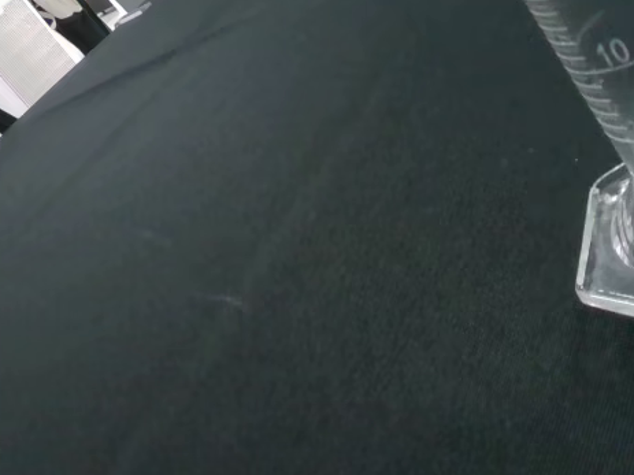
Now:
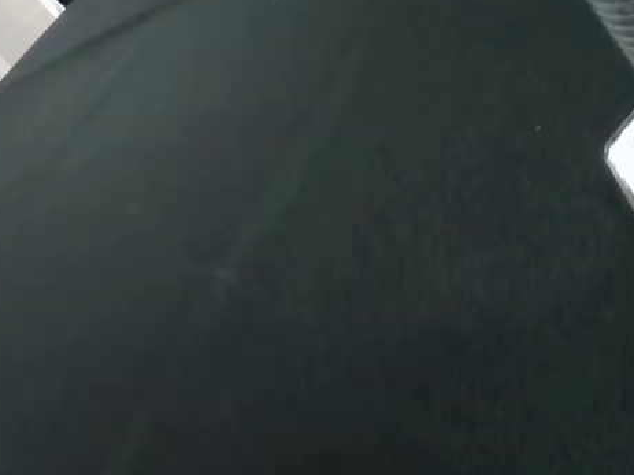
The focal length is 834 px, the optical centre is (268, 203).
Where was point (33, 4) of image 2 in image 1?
[59, 53]
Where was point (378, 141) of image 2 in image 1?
[398, 175]
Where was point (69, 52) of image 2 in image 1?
[90, 90]
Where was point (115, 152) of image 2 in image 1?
[128, 183]
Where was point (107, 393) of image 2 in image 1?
[99, 420]
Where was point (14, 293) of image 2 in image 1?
[12, 318]
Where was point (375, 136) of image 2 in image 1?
[396, 170]
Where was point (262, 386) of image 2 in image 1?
[263, 416]
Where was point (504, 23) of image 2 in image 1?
[533, 64]
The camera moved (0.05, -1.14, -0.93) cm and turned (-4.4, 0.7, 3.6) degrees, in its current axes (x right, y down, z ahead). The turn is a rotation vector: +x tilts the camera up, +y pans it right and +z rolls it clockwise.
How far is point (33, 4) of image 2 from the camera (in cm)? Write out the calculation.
Match in image 1: (59, 53)
Lens distortion: small
With the camera's turn undone = (59, 53) rotated by (4.4, -0.7, -3.6) degrees = (33, -1)
Parallax in y = -1 − 4 = -5 px, too small to triangulate
Depth ≈ 266.0 cm
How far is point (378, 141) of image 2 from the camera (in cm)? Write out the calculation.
Match in image 1: (398, 175)
Lens distortion: small
With the camera's turn undone = (398, 175) rotated by (4.4, -0.7, -3.6) degrees = (384, 103)
Parallax in y = 103 − 141 = -38 px
Pixels from centre = 103 − 203 = -100 px
Depth = (focal length × move down − pixels from centre × move ahead) ÷ parallax = (834 × (-1.14) − (-100) × (-0.93)) ÷ (-38) = (-950.76 − 93) ÷ (-38) = -1043.76 ÷ (-38) = 27.5 cm
